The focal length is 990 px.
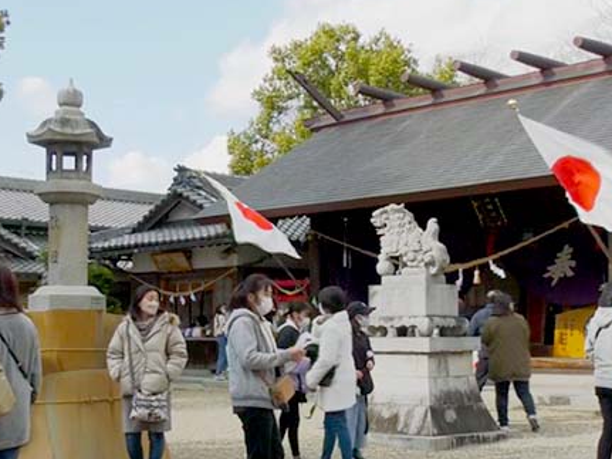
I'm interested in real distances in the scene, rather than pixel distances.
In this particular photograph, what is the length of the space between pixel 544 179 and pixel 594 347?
6.86 metres

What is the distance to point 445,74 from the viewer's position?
98.6 feet

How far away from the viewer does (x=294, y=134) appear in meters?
29.8

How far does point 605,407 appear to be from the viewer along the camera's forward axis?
7321 mm

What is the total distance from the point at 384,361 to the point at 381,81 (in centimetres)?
1903

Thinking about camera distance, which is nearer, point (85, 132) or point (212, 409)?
point (85, 132)

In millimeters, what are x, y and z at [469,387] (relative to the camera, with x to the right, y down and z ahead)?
(1658, 1601, 9981)

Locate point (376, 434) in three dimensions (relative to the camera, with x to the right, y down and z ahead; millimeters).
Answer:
(710, 2044, 9811)

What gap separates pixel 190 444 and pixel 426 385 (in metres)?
2.47

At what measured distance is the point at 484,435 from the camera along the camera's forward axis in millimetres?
9833

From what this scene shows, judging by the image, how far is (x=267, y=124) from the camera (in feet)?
99.1

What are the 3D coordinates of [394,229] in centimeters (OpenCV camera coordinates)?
(88, 0, 983)

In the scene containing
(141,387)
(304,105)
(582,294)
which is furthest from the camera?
(304,105)

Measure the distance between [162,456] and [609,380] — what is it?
3588mm

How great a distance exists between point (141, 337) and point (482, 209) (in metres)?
11.0

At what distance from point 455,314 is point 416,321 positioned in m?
0.48

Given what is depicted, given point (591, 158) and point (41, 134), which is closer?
point (41, 134)

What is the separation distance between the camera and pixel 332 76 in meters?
29.0

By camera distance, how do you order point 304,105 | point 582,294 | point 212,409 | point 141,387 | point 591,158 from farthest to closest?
point 304,105 → point 582,294 → point 212,409 → point 591,158 → point 141,387

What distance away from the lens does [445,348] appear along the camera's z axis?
951cm

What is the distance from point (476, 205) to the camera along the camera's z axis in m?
17.3

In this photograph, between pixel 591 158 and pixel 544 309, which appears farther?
pixel 544 309

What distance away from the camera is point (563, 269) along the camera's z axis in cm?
1653
